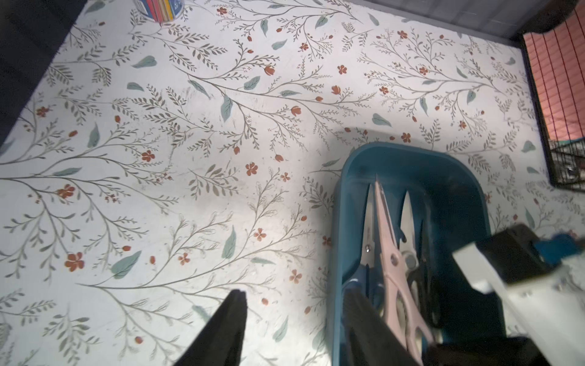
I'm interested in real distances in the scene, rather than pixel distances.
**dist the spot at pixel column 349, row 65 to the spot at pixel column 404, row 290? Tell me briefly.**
About 31.1 cm.

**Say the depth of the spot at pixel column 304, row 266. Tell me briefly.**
Somewhere near 24.5 cm.

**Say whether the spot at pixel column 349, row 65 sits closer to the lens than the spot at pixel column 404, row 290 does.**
no

